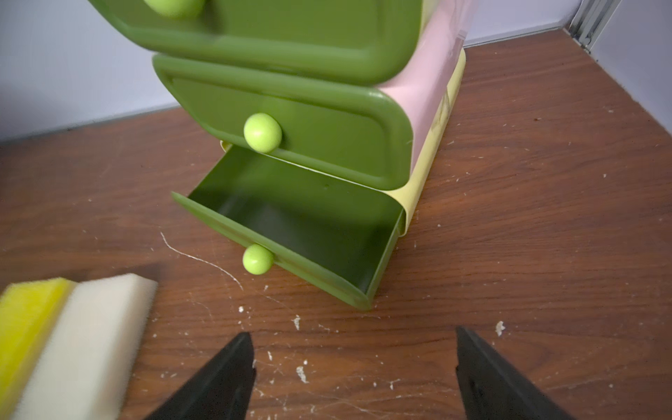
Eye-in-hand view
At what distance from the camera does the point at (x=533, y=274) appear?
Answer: 20.7 cm
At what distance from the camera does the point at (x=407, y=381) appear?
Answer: 18.1 cm
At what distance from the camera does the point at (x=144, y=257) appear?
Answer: 28.4 cm
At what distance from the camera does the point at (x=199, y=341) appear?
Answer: 21.9 cm
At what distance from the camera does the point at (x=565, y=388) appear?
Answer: 16.6 cm
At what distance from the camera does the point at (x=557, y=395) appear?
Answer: 16.4 cm
